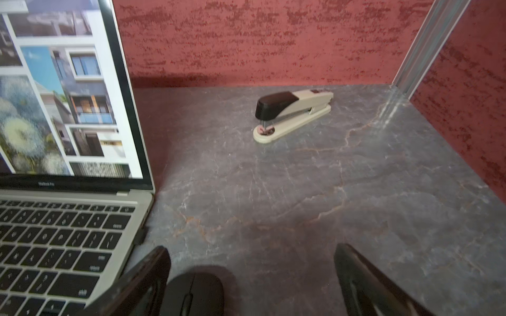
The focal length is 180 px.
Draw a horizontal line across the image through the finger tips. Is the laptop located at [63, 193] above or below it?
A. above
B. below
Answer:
A
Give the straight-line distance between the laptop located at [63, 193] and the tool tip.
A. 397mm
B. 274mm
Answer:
B
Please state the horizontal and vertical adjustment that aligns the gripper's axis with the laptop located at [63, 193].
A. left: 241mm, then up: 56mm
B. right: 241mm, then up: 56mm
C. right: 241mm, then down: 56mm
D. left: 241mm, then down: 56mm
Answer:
D
